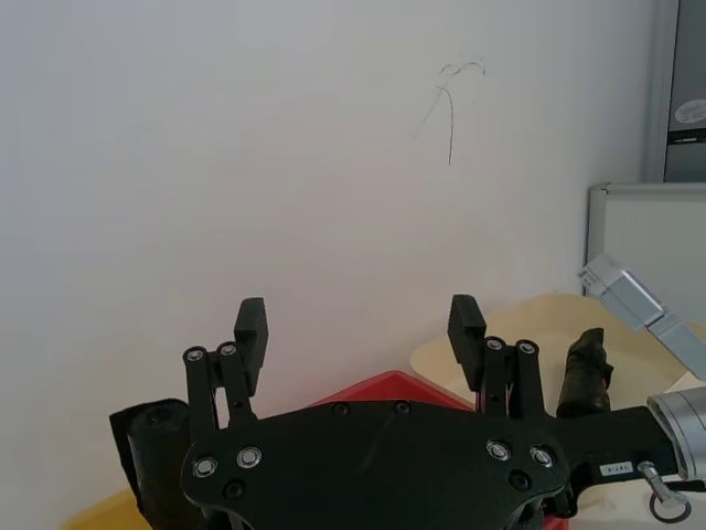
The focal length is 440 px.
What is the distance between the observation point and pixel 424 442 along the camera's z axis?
104 mm

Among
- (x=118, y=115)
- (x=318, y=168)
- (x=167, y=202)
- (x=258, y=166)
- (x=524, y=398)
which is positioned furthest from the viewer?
(x=318, y=168)

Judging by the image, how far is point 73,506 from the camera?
423 mm

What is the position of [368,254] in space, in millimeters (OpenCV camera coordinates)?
(21, -21, 591)

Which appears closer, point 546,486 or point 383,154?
point 546,486

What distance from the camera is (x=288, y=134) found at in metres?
0.499

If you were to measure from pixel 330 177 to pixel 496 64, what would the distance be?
0.370m

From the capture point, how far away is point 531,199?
0.800m

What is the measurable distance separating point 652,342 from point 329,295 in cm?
46.3

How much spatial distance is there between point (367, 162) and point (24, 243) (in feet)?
1.250

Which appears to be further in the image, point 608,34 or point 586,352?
point 608,34

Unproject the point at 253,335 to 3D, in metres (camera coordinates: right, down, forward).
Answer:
(-0.037, 0.024, 0.159)

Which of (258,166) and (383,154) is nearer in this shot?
(258,166)

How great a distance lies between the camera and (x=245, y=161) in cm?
47.4

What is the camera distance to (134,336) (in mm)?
432

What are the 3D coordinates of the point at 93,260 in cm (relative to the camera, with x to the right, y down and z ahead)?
(-24.3, -0.9, 40.2)

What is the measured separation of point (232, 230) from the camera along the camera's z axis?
475 millimetres

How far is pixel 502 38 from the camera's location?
0.691 metres

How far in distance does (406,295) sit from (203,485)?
56.1 centimetres

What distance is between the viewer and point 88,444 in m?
0.423

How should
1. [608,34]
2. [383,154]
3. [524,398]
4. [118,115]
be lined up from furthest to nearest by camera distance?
1. [608,34]
2. [383,154]
3. [118,115]
4. [524,398]

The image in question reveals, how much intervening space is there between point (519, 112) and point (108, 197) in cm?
64.7

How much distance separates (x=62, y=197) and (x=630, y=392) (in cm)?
67.8
